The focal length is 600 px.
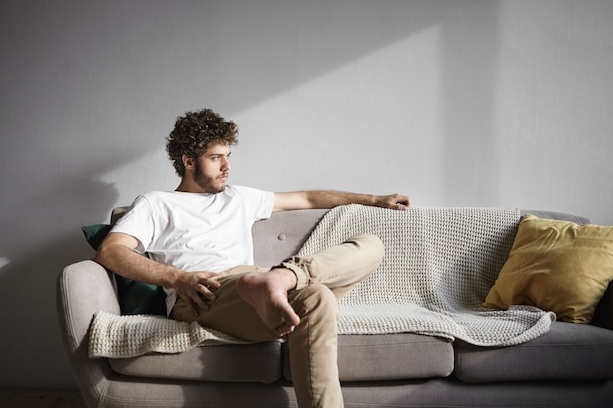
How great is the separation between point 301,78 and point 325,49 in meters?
0.17

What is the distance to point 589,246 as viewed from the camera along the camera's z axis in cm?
203

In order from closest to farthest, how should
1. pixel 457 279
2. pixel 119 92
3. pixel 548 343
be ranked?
1. pixel 548 343
2. pixel 457 279
3. pixel 119 92

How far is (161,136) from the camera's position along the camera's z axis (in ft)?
9.01

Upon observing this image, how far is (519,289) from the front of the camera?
2073 mm

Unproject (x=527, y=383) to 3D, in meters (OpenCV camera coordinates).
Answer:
(0.66, 0.54, 1.78)

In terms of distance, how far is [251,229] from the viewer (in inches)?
95.9

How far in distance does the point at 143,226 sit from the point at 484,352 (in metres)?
1.22

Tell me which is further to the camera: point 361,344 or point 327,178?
point 327,178

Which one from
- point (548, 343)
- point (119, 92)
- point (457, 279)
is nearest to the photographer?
point (548, 343)

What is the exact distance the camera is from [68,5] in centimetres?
278

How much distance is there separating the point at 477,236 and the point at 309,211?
2.23 ft

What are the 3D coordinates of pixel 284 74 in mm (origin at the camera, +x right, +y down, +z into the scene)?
(-99, -585, 2693)

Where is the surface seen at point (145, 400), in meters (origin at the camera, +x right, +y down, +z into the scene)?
(-0.48, 0.59, 1.80)

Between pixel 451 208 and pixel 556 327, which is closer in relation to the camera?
pixel 556 327

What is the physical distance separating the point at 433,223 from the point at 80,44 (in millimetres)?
1805

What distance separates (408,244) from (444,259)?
0.49ft

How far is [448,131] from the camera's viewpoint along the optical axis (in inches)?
104

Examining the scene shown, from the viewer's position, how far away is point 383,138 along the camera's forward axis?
8.70ft

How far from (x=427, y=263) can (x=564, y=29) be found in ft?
3.96

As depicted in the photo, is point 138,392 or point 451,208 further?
point 451,208

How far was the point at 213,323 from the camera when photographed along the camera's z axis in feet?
5.93

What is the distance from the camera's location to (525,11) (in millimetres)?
2595
